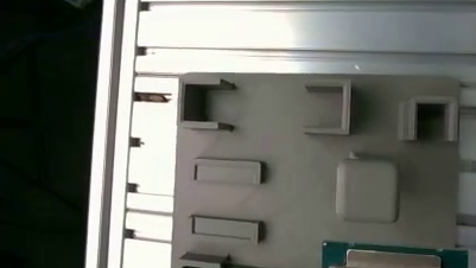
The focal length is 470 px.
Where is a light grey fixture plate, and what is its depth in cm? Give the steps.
Pixel: (304, 192)
Opposite edges: (174, 199), (456, 205)
Apparent size = sqrt((456 - 174)^2 + (205 - 199)^2) = 282 px
Real size ≈ 21.1 cm
Depth = focal length * real size / apparent size = 470 * 21.1 / 282 = 35.2 cm
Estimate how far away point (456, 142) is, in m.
0.334
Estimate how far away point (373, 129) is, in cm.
34.8
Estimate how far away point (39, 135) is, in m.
1.294
